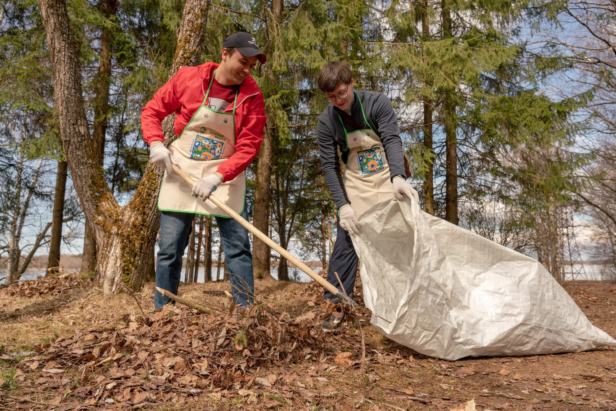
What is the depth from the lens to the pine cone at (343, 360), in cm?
236.1
